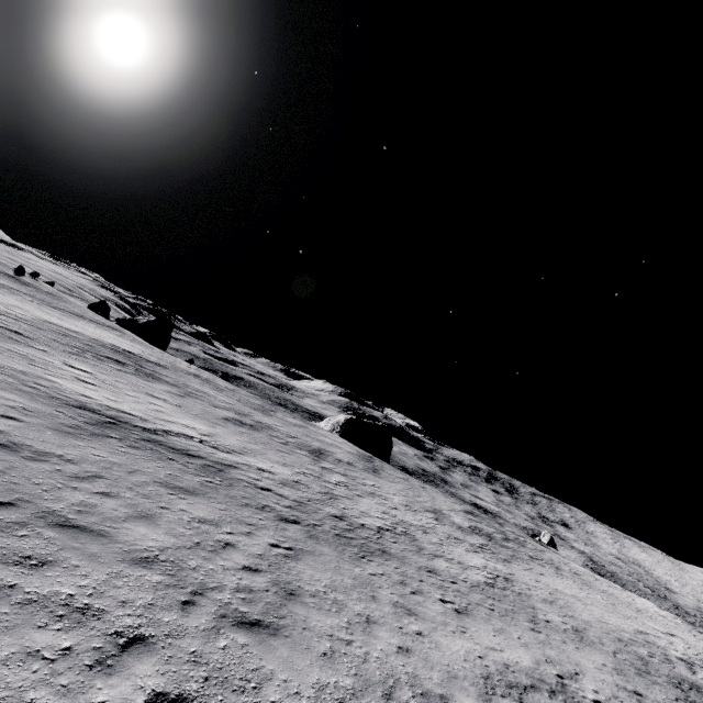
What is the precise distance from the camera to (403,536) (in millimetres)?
18406

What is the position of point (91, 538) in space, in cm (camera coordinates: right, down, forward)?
(-523, 377, 707)

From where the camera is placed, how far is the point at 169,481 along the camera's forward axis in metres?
11.5

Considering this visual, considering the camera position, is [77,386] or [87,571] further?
[77,386]

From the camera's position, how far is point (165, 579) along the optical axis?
6.92m

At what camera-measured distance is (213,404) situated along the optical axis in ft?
104

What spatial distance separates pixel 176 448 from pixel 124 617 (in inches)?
409

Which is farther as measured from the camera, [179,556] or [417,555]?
[417,555]

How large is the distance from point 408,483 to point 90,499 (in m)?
35.1

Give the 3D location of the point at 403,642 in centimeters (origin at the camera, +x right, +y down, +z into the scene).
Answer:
(130, 721, 873)

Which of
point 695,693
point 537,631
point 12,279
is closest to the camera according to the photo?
point 537,631

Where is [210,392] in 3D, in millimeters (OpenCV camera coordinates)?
(-15234, 4446, 37938)

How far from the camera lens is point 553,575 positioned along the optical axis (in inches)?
1012

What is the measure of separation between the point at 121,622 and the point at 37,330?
30.3 metres

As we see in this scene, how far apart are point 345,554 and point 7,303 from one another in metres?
38.2

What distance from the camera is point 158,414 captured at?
1964 cm

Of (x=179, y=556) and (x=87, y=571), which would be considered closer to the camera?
(x=87, y=571)

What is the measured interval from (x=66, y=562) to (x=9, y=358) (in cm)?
1611

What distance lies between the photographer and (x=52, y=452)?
9828mm

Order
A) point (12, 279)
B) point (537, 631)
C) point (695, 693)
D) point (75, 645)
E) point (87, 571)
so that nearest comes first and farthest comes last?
point (75, 645) < point (87, 571) < point (537, 631) < point (695, 693) < point (12, 279)

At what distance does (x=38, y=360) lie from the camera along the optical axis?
19.1 metres

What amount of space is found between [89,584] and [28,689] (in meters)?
2.00

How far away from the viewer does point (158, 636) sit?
5.57 m
